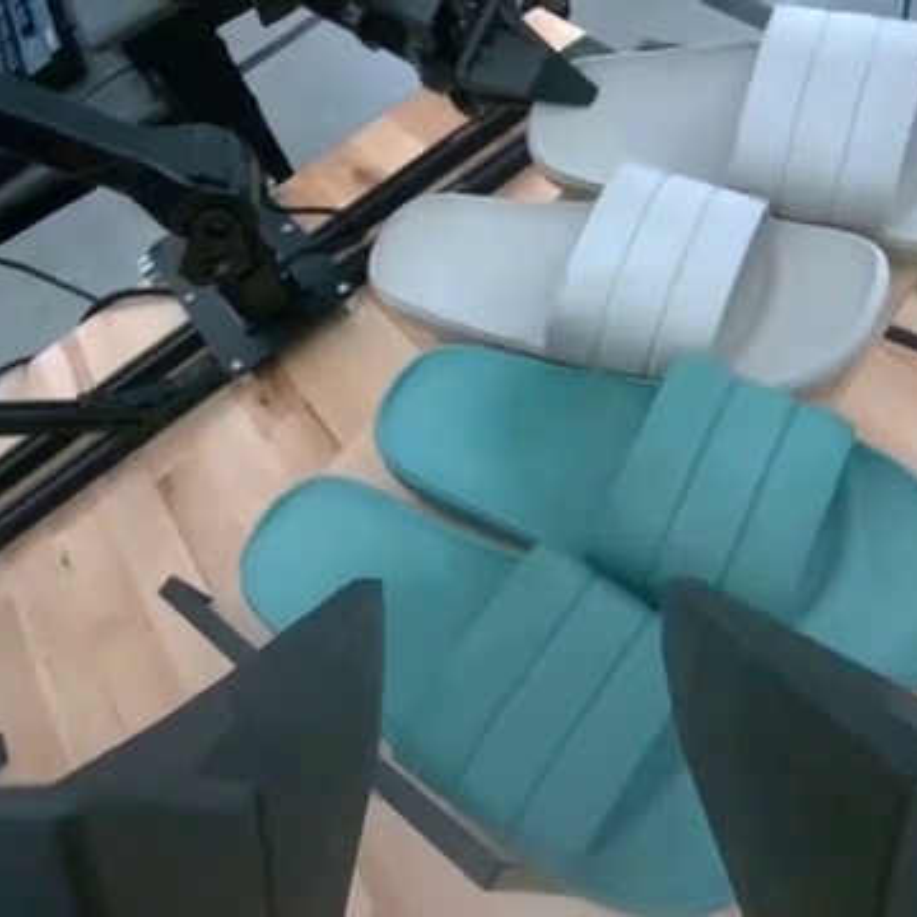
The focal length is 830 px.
Query: Sweeping right in the camera image, does the gripper travel away from or toward the pale grey slide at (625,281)?
Result: toward
Query: Assuming grippers parked at each side edge of the image and the closer one picks things up, will the right gripper pick up the pale grey slide?
Result: yes
